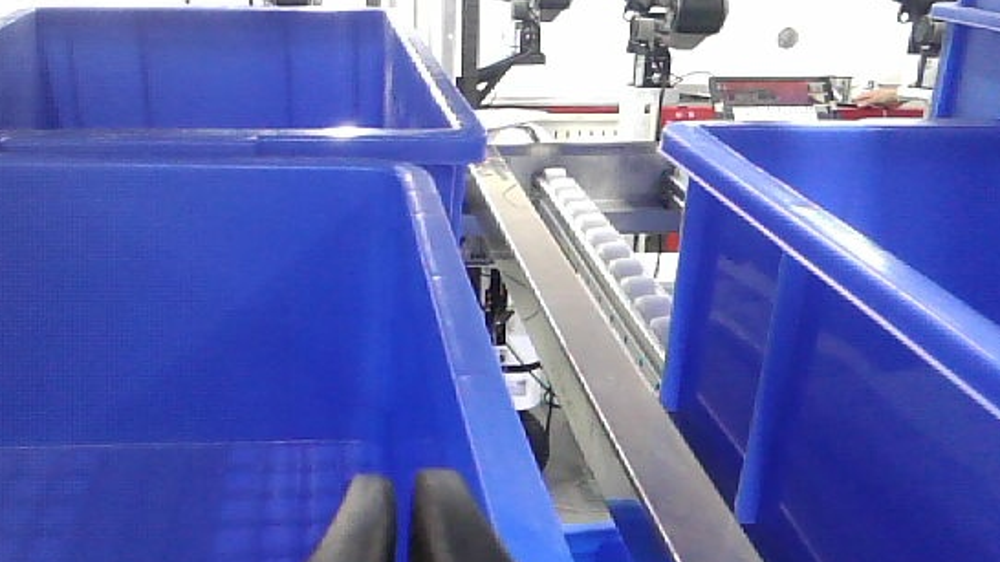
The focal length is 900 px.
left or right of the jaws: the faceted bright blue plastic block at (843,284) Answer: Right.
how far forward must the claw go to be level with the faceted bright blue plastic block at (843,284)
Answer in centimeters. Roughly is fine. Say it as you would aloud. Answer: Twenty centimetres.
